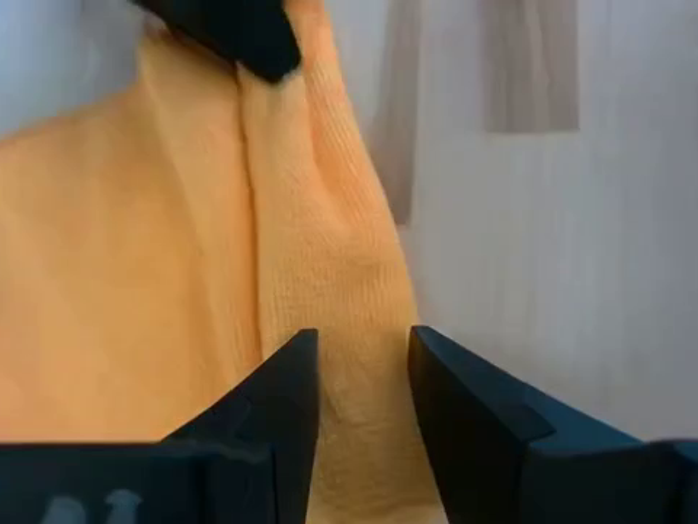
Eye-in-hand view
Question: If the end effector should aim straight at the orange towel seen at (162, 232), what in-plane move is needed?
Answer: That's 2.3 in left and 0.6 in up.

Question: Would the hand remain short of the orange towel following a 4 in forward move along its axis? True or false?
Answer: false

